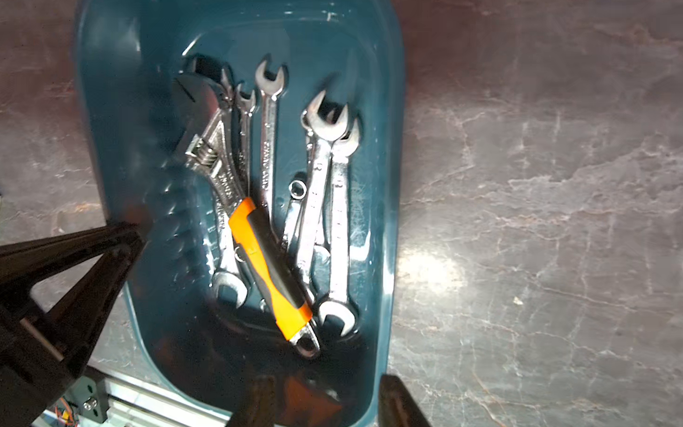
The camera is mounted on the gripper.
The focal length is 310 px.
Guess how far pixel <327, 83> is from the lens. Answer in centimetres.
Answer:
19.1 centimetres.
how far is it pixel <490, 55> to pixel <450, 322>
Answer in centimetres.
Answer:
I get 15.7 centimetres.
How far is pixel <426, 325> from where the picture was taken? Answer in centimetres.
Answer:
It's 22.7 centimetres away.
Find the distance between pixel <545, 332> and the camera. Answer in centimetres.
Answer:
About 21.0 centimetres.
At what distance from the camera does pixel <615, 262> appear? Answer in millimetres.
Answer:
About 188 millimetres.
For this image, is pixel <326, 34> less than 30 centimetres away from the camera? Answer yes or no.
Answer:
Yes
